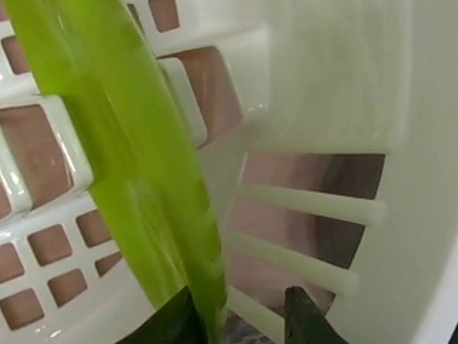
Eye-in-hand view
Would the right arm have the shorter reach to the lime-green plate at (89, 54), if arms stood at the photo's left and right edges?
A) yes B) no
B
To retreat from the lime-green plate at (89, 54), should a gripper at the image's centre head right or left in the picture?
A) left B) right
B
